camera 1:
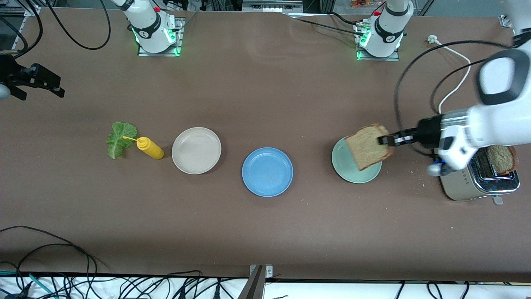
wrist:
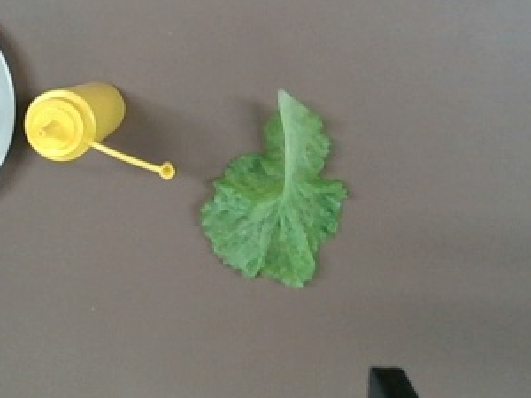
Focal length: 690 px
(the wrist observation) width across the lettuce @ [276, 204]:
11 centimetres
